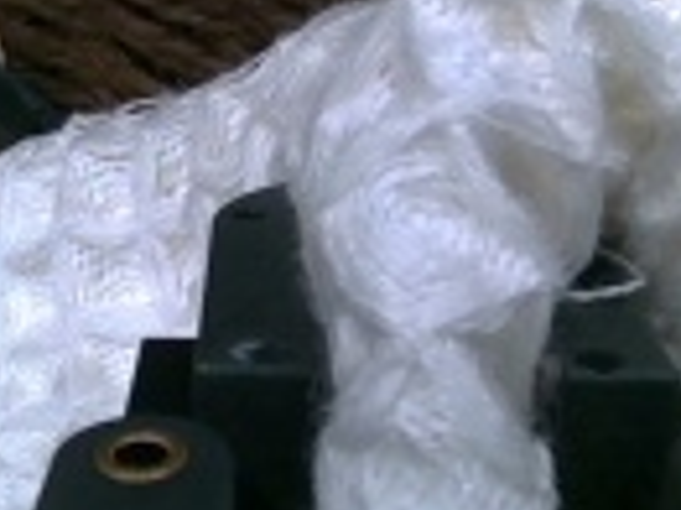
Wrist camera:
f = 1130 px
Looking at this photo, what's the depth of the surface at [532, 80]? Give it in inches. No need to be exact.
3 in
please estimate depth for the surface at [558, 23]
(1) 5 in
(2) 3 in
2
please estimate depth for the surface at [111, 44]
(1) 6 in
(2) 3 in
1
